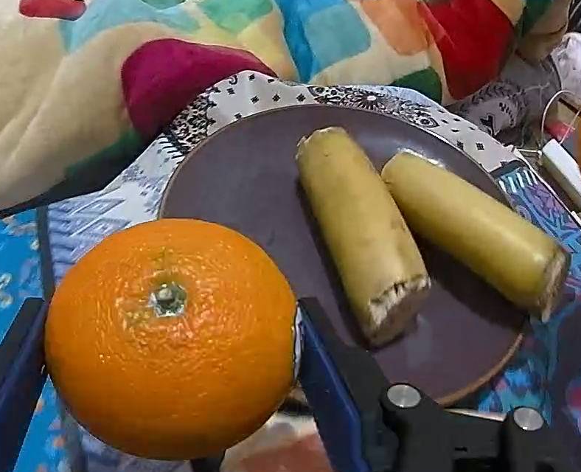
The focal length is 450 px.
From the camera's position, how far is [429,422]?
7.7 centimetres

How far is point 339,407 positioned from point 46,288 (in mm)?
168

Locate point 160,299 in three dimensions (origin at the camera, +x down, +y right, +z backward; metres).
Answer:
(0.013, -0.026, -0.089)

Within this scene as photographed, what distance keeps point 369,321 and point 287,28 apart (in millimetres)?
402

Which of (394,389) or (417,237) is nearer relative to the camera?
(394,389)

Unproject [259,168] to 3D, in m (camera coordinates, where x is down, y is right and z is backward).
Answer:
(-0.038, -0.017, -0.254)

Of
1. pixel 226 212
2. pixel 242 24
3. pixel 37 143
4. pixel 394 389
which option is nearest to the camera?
pixel 394 389

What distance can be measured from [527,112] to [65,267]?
71.9cm

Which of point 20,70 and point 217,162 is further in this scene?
point 20,70

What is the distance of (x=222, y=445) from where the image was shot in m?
0.094

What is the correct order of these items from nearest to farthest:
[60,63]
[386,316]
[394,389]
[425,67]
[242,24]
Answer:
1. [394,389]
2. [386,316]
3. [60,63]
4. [242,24]
5. [425,67]

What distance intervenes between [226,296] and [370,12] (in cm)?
53.5

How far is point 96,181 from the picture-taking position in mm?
380

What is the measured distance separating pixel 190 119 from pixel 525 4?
1.604 ft

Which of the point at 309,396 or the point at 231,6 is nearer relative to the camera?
the point at 309,396

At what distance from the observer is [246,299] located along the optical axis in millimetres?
96

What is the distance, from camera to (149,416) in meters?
0.083

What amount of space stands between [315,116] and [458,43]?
0.385m

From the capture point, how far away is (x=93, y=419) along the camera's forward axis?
85 mm

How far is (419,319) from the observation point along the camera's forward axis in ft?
0.673

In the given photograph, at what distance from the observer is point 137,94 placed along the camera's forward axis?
1.166 ft

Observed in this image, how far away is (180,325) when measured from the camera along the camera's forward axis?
0.286 ft

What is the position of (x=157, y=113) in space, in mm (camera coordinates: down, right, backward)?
(-105, -112, -366)
